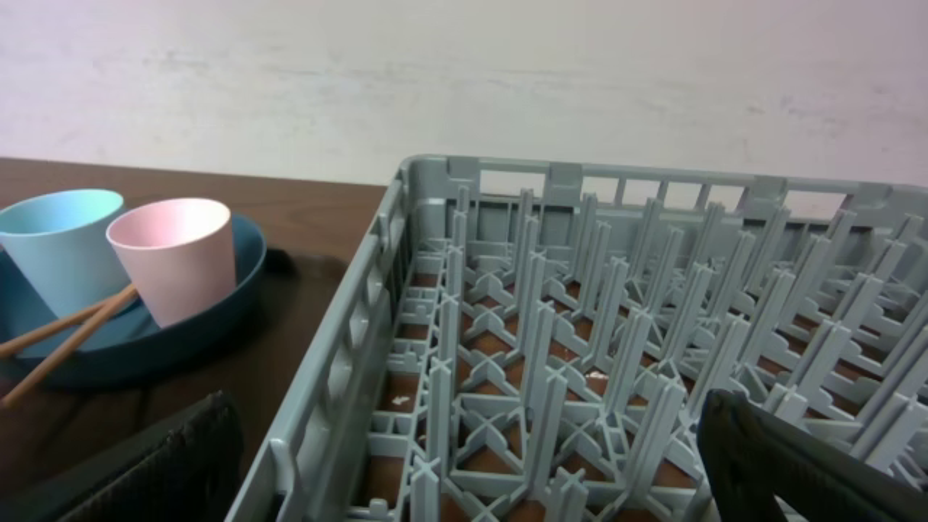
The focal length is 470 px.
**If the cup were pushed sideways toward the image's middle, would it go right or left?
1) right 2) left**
1

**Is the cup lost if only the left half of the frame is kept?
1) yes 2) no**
2

